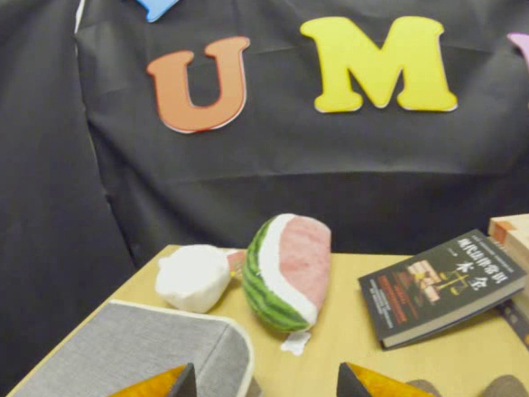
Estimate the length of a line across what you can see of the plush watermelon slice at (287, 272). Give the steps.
Physical size ≈ 14.4 cm
Endpoints: (242, 269), (329, 276)
Size in the image = √((329 − 242)² + (276 − 269)²) = 87 px
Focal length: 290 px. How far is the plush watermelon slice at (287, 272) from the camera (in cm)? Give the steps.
Depth = focal length × physical size / size in the image = 290 × 14.4 / 87 = 48.0 cm
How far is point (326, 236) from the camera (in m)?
0.591
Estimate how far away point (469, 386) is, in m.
0.290
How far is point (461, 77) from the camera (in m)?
0.489
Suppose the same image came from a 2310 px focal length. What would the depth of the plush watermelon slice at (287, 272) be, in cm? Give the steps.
Depth = focal length × physical size / size in the image = 2310 × 14.4 / 87 = 382.3 cm
